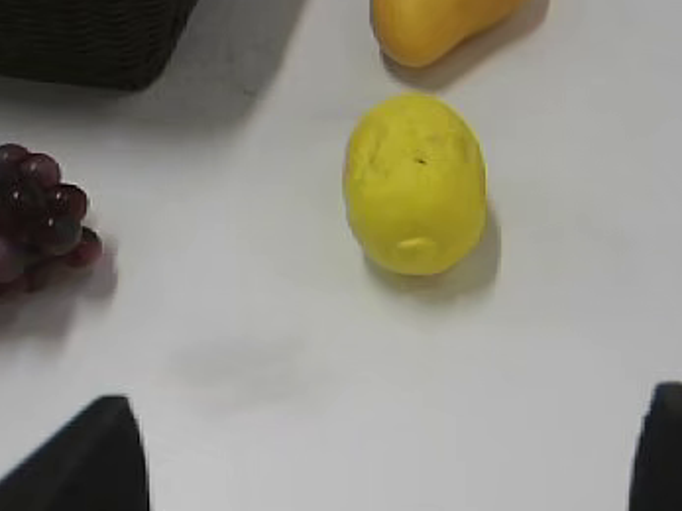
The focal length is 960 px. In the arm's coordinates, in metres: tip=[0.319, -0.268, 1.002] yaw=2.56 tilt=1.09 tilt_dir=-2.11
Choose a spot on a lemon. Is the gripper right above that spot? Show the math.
Lemon: at (415, 185)
Spot straight below the gripper: below the image
Error right in the image ~ 0.000 m
Error up in the image ~ 0.198 m
Image right, in the arm's axes = (cos(yaw), sin(yaw)) = (cos(2.56), sin(2.56)) = (-0.836, 0.549)
Image up, in the arm's axes = (-sin(yaw), cos(yaw)) = (-0.549, -0.836)
Move = error right * image right + error up * image up = 0.000 * (-0.836, 0.549) + 0.198 * (-0.549, -0.836) = (-0.109, -0.166) m
Goal = tip + move = (0.319, -0.268) + (-0.109, -0.166) = (0.210, -0.434) m
Distance to move = sqrt((-0.109)**2 + (-0.166)**2) = 0.199 m
Lined up (within 0.02 m)? 0.199 >= 0.02, so no
